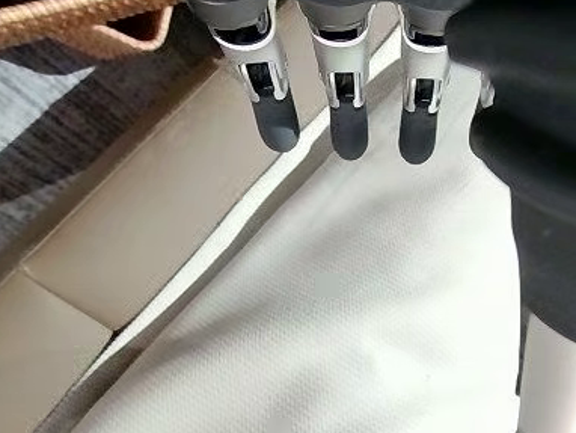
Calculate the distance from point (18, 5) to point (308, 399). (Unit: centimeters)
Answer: 33.1 centimeters
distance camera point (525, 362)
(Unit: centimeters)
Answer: 7.3 centimeters
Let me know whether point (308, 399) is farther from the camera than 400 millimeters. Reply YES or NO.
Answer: NO
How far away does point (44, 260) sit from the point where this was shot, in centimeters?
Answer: 38.0 centimeters
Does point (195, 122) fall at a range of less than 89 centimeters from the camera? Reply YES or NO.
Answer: YES
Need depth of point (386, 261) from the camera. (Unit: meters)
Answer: 0.345 meters
